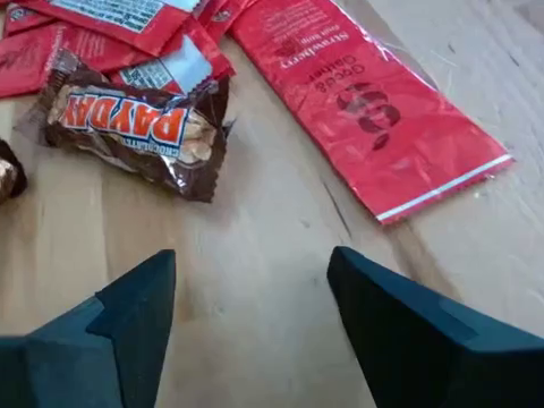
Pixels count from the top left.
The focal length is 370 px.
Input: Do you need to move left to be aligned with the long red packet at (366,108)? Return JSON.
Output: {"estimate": false}
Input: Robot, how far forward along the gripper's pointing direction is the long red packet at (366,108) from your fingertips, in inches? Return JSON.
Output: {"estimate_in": 1.5}
